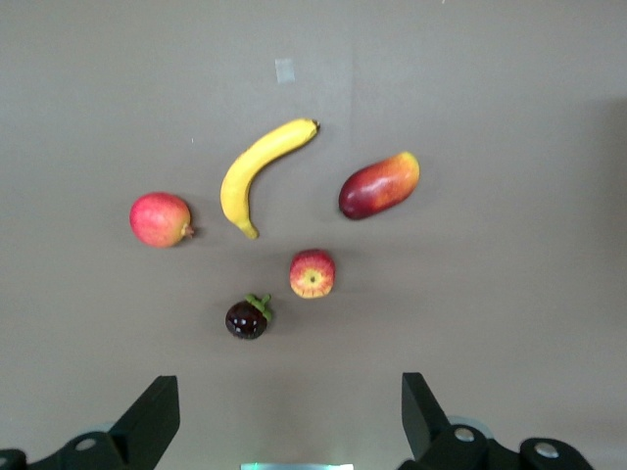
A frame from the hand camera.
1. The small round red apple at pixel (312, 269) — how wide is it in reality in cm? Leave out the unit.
6.1
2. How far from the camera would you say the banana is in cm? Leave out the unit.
50.2
